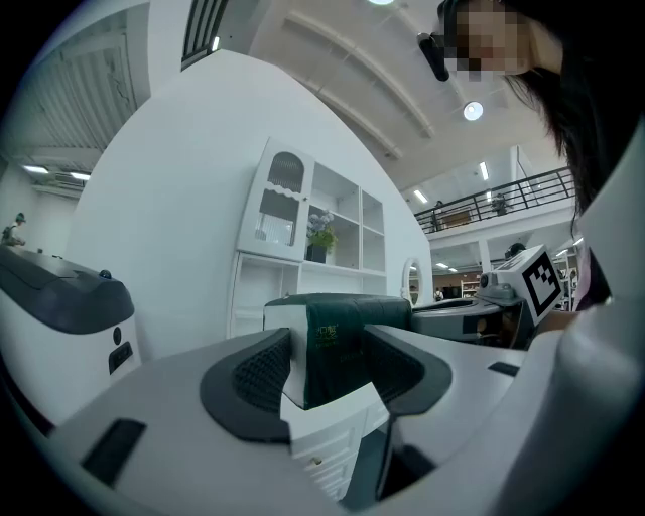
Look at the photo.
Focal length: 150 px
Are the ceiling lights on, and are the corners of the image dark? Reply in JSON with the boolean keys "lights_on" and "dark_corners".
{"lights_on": true, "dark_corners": true}
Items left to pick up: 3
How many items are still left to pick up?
There are 3 items left to pick up.
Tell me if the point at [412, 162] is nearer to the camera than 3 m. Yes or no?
no
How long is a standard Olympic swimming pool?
A standard Olympic swimming pool is 50 metres long.
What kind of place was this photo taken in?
It was taken indoors, in a large, bright space with white walls, a high ceiling and a railed upper level.
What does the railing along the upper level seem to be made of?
The railing seems to be made of dark metal.
